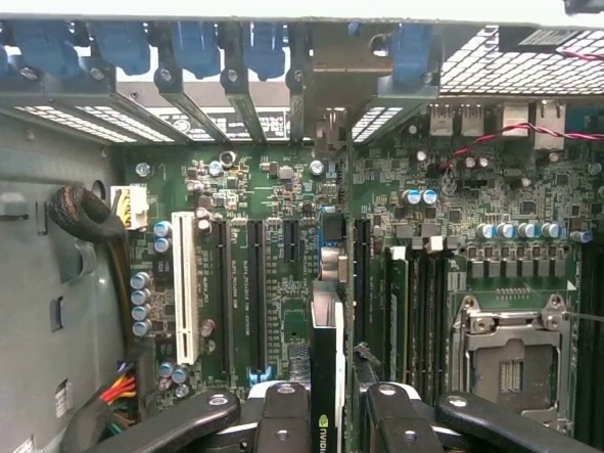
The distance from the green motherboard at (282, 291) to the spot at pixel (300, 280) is 0.5 inches.
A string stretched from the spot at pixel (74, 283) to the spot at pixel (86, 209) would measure 1.5 inches.
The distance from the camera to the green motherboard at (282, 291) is 9.4 inches.
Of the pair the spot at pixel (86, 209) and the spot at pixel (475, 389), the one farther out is the spot at pixel (475, 389).
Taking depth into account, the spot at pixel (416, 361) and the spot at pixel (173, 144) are 7.6 inches apart.
